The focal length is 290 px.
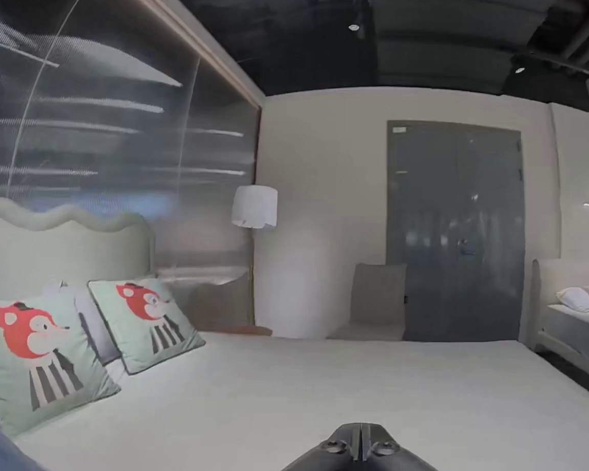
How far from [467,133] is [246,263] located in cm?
259.6

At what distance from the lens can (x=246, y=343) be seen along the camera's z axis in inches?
48.61

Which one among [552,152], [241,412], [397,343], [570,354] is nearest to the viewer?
[241,412]

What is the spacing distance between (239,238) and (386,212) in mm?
1439

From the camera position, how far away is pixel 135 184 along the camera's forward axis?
63.87 inches

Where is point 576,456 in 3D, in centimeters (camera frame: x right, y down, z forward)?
(50.1, 38.8, 23.7)

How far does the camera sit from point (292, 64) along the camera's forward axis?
3.258 metres

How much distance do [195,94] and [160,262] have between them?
132.1 cm

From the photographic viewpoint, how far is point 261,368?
3.039 feet

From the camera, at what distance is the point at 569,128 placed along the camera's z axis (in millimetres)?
2148

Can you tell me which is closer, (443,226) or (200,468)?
(200,468)

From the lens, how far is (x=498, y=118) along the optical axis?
2453 mm

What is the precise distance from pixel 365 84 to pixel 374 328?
2.586 meters

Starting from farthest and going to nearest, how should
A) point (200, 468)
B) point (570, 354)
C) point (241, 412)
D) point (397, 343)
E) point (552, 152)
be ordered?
point (552, 152) → point (570, 354) → point (397, 343) → point (241, 412) → point (200, 468)

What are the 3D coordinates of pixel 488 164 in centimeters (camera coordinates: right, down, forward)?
(186.8, -82.0, 246.0)

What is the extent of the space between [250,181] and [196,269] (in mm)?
1284

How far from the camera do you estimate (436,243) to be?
2.565 m

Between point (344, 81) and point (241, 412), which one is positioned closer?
point (241, 412)

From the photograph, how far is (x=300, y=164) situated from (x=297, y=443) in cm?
282.9

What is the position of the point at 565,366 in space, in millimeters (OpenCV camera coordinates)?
(2173, 985, 1466)

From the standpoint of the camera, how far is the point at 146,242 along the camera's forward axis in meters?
1.619

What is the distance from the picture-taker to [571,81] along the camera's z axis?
2.173m

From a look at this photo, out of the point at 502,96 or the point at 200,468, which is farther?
the point at 502,96
